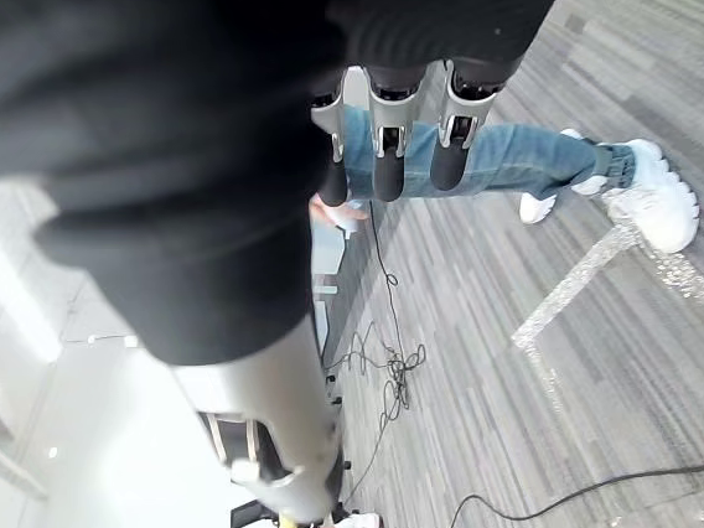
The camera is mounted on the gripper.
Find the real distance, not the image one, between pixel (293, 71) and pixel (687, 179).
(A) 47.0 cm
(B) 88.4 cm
(B) 88.4 cm

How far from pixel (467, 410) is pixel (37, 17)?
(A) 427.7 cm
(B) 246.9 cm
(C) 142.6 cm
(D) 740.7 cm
(C) 142.6 cm

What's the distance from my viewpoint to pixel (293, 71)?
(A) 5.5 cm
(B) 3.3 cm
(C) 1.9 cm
(A) 5.5 cm

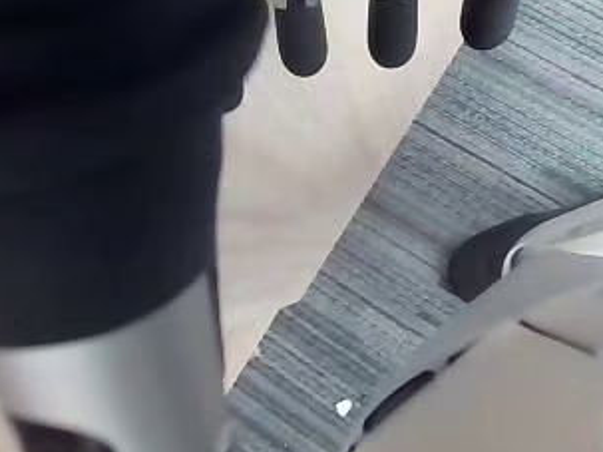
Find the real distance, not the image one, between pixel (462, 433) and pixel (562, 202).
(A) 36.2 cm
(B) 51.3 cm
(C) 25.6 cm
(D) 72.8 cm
(B) 51.3 cm

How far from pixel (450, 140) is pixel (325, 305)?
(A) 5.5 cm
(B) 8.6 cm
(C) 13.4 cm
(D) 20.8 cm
(D) 20.8 cm

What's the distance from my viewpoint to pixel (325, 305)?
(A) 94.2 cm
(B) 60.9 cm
(B) 60.9 cm

